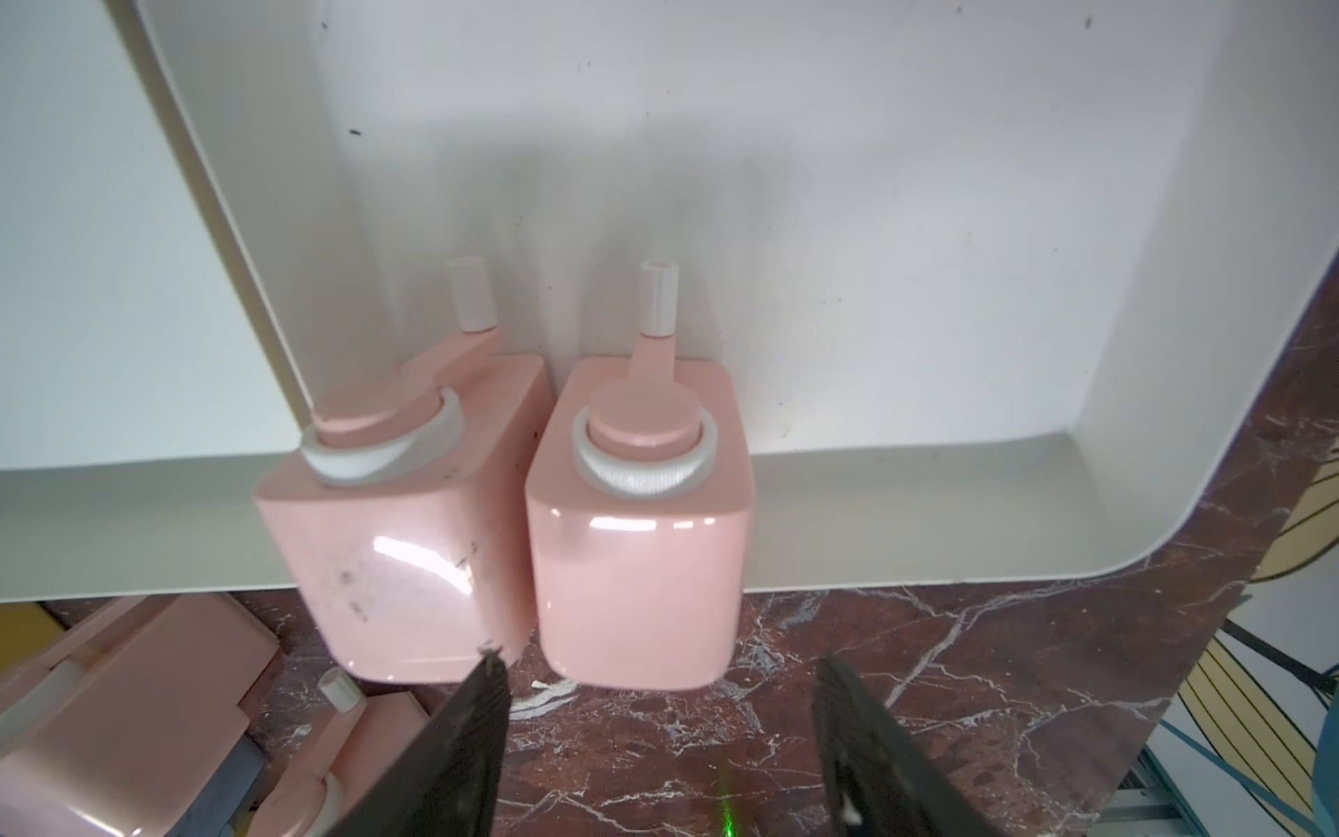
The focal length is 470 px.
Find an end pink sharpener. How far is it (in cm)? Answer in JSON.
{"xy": [392, 510], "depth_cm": 10.3}
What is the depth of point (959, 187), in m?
0.14
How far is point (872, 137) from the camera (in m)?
0.14
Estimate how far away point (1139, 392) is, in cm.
16.2
